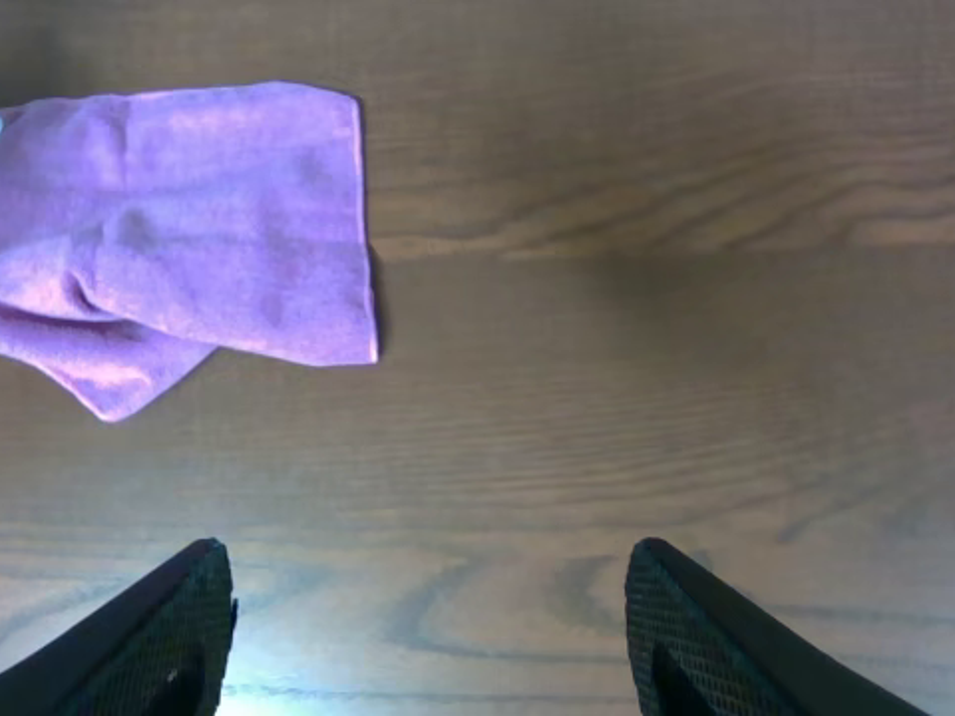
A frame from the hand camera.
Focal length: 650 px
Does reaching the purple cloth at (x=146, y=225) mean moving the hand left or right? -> My answer: left.
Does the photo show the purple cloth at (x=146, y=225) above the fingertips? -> Yes.
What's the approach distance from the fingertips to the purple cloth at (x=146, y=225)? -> Around 28.7 cm forward.
